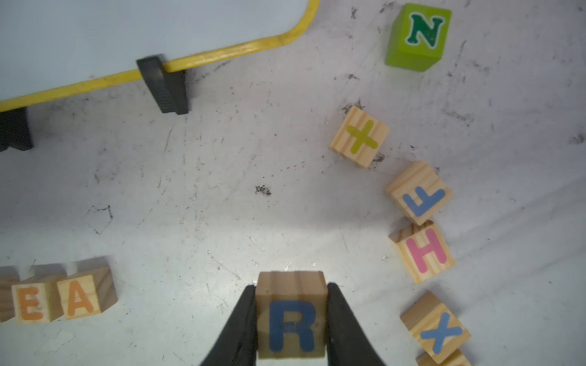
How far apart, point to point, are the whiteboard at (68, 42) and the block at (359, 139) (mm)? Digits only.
186
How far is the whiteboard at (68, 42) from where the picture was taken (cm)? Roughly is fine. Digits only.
12
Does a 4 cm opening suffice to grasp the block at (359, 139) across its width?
yes
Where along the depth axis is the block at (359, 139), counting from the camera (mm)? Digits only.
139
